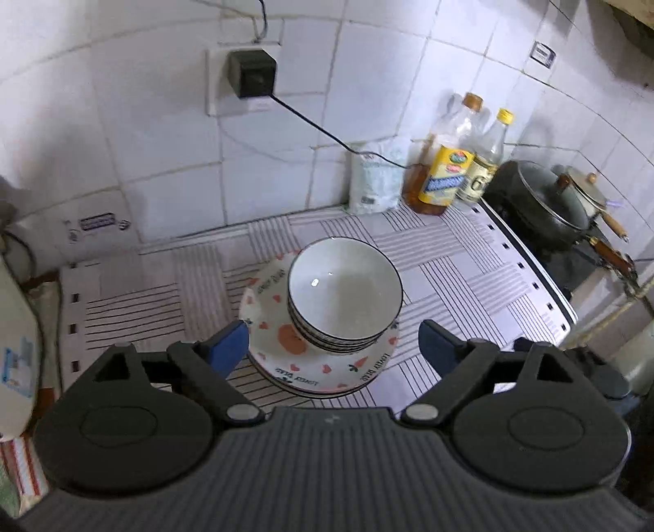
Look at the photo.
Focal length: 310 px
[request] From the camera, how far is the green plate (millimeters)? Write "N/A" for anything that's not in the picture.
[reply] N/A
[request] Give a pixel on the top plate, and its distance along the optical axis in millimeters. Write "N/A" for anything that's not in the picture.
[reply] (323, 368), 304 mm
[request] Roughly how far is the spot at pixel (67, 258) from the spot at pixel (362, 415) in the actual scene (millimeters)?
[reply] 501
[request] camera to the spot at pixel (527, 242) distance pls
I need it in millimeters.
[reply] 622
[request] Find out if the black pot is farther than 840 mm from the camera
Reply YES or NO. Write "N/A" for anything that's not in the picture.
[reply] NO
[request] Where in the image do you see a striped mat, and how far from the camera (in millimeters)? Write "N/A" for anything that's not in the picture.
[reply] (450, 262), 520 mm
